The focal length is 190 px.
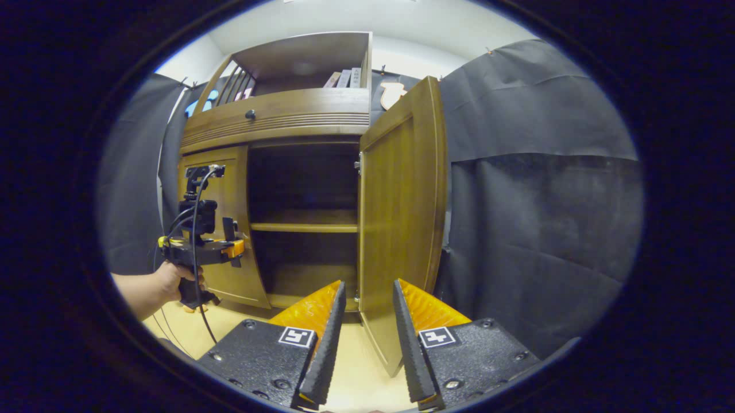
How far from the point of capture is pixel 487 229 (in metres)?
0.730

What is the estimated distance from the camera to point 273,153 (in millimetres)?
472

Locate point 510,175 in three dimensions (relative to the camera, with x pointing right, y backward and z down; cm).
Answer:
(56.8, -56.9, -16.0)

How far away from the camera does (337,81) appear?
0.556 meters

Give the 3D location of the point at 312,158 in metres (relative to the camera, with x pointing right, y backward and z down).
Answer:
(-0.215, -0.661, -0.228)

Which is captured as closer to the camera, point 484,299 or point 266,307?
point 266,307

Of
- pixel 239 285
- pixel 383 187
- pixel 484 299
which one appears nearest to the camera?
pixel 383 187

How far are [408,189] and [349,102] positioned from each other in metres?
0.329

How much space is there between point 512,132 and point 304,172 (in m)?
0.862

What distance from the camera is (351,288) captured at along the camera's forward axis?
0.581 meters

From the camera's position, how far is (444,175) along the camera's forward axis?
114 millimetres

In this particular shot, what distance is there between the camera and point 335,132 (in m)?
0.353

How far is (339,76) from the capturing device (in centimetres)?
55.3

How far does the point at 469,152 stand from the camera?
0.807m

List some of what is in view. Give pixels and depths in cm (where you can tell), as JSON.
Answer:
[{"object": "pale floor", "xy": [351, 379]}, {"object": "shoe cabinet", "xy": [275, 120], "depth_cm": 33.2}]

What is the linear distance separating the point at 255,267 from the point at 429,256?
45.2 centimetres

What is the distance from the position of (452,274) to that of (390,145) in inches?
43.48

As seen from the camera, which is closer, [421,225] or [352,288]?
[421,225]
